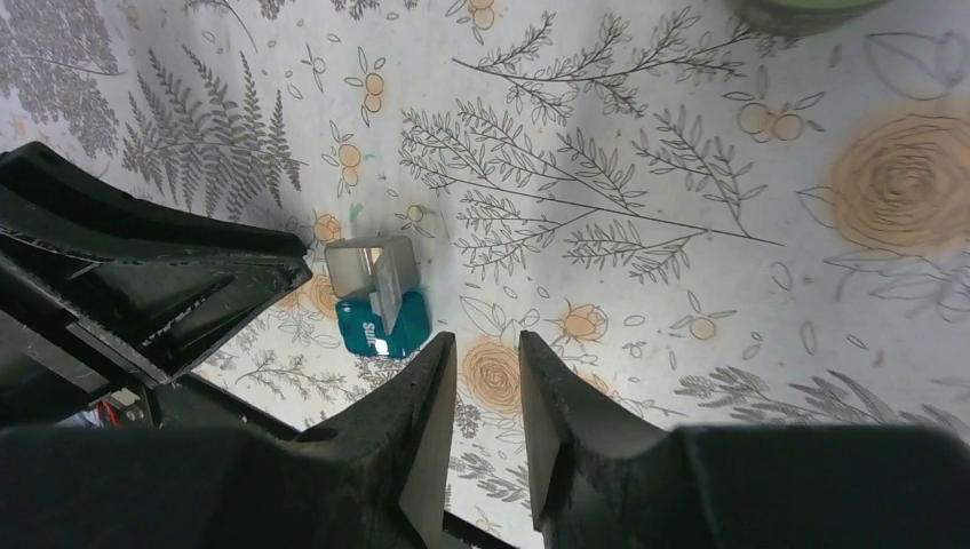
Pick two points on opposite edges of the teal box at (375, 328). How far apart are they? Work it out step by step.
True span ~ 4.4 cm
Endpoints: (341, 333), (429, 321)
Span in the image = sqrt((429 - 341)**2 + (333 - 321)**2) = 89 px
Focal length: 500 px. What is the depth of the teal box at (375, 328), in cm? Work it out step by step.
Depth = focal length * true span / span in the image = 500 * 4.4 / 89 = 24.7 cm
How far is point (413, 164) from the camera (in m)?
0.220
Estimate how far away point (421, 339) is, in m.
0.241
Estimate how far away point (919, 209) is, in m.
0.147
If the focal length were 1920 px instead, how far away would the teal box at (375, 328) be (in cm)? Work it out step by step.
Depth = focal length * true span / span in the image = 1920 * 4.4 / 89 = 94.9 cm
